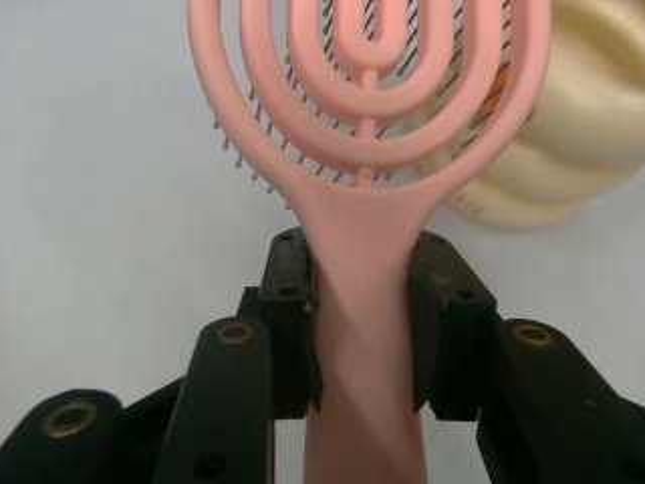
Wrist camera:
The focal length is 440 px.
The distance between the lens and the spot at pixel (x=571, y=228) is 24.3 cm.
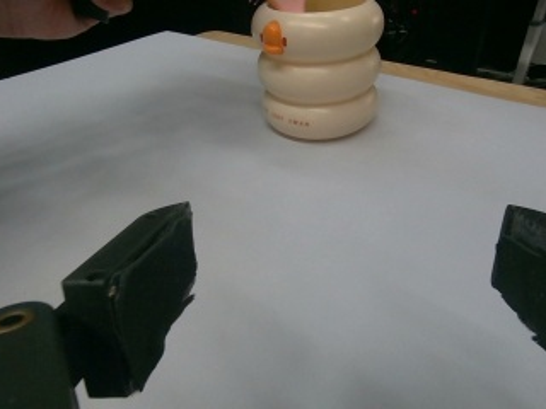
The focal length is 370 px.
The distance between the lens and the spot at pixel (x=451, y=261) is 19.6 cm.
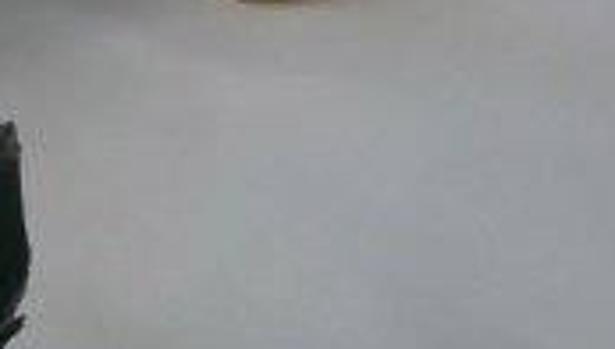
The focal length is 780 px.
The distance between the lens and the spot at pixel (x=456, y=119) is 25.2 cm.
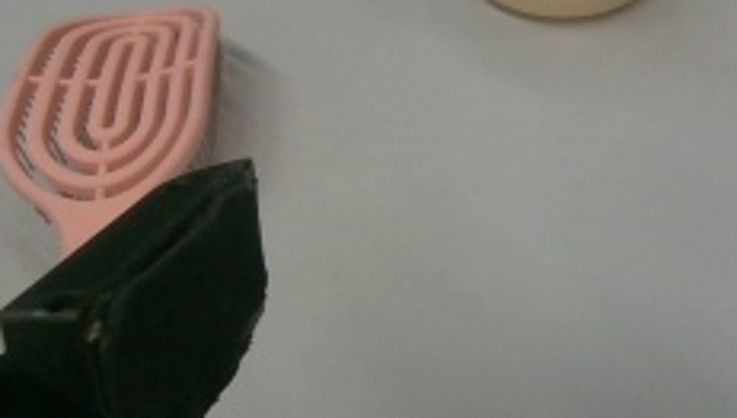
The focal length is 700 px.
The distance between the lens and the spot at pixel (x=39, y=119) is 26.8 cm.
